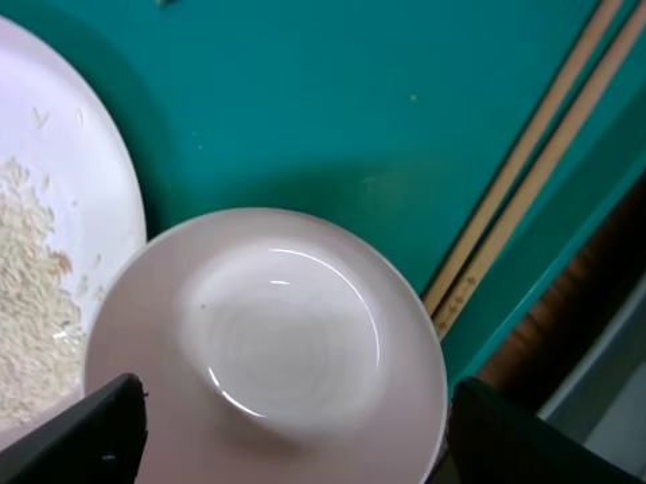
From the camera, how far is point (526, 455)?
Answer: The distance between the lens and point (526, 455) is 6.7 cm.
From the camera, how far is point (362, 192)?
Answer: The distance between the lens and point (362, 192) is 18.2 cm.
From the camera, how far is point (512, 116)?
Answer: The distance between the lens and point (512, 116) is 18.0 cm.
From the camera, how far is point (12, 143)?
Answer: The distance between the lens and point (12, 143) is 17.2 cm.
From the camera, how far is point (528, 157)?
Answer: The distance between the lens and point (528, 157) is 18.2 cm.
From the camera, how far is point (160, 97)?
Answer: The distance between the lens and point (160, 97) is 17.7 cm.
